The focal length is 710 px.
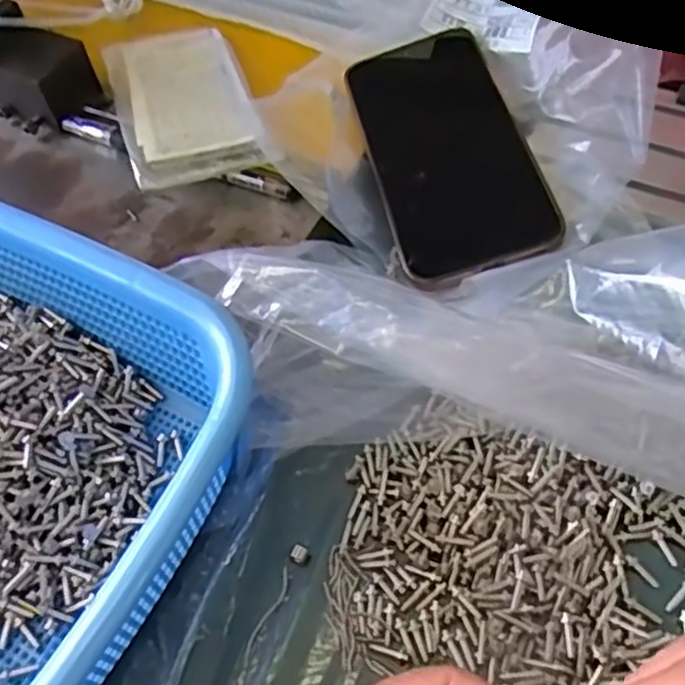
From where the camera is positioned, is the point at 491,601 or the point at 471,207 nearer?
the point at 491,601

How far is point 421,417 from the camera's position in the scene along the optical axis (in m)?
0.319

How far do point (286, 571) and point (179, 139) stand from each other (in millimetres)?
226

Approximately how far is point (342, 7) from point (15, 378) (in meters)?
0.321

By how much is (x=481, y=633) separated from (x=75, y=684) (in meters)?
0.142

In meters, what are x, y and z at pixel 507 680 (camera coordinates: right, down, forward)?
(0.059, 0.120, 0.255)

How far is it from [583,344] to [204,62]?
27.8cm

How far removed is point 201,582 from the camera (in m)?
0.278

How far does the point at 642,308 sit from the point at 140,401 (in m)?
0.219

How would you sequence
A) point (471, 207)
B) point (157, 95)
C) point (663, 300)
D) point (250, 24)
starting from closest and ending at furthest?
1. point (663, 300)
2. point (471, 207)
3. point (157, 95)
4. point (250, 24)

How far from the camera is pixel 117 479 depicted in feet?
0.991

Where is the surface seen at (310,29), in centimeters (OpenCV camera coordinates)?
(-2.0, -19.6, 44.8)

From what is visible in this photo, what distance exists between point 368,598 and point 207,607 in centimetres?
6.2

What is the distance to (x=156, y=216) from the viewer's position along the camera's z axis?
37.7 centimetres

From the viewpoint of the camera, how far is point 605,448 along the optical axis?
296 millimetres

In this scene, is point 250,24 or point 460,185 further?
point 250,24

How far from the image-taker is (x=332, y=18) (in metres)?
0.459

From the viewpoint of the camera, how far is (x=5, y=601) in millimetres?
282

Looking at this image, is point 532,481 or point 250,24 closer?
point 532,481

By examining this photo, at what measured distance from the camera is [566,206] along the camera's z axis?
1.114ft

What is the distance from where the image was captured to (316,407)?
314mm

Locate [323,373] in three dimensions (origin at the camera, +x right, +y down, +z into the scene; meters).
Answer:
(-0.009, 0.014, 0.322)

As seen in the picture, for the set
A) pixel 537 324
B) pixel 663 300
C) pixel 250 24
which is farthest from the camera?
pixel 250 24
